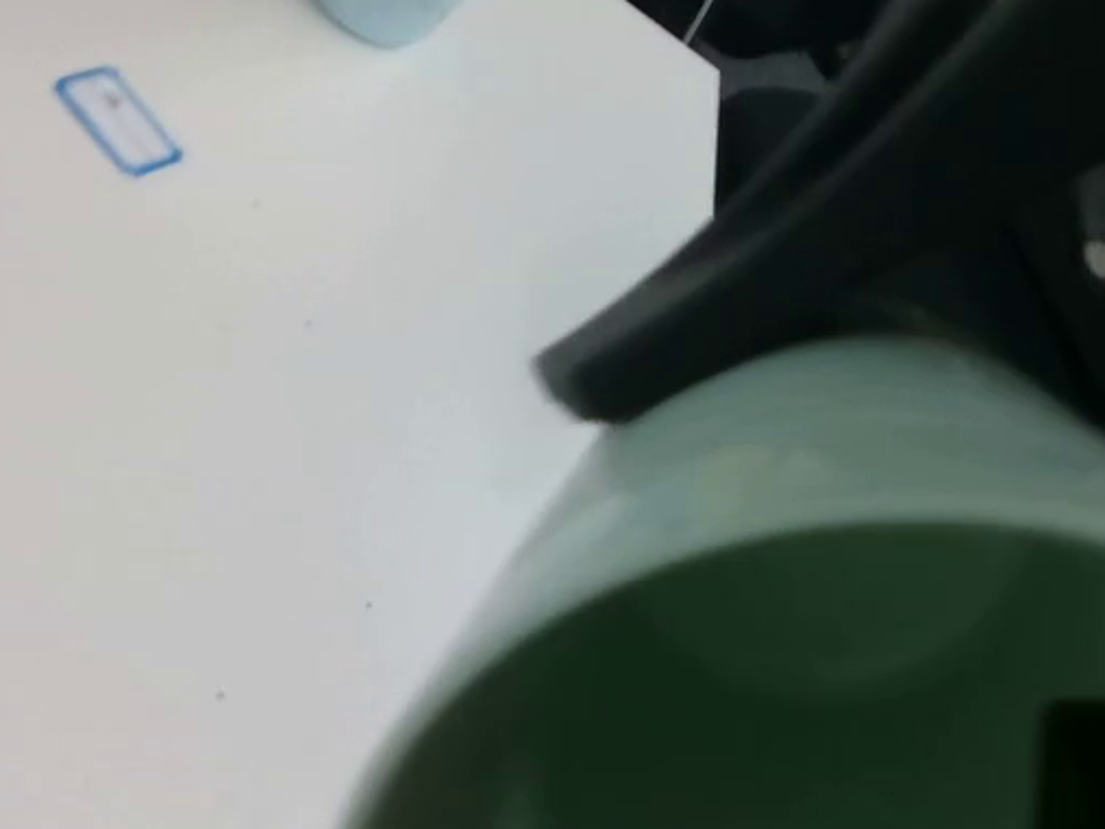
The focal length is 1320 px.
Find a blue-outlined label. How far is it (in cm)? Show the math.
Pixel: (98, 94)
Edge pixels: (79, 72), (156, 169)
Span in the image = sqrt((156 - 79)**2 + (169 - 72)**2) = 124 px
Actual span ~ 4.0 cm
Distance = focal length * actual span / span in the image = 1320 * 4.0 / 124 = 42.6 cm
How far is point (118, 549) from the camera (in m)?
0.350
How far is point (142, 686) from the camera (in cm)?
33.5
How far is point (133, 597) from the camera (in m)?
0.346
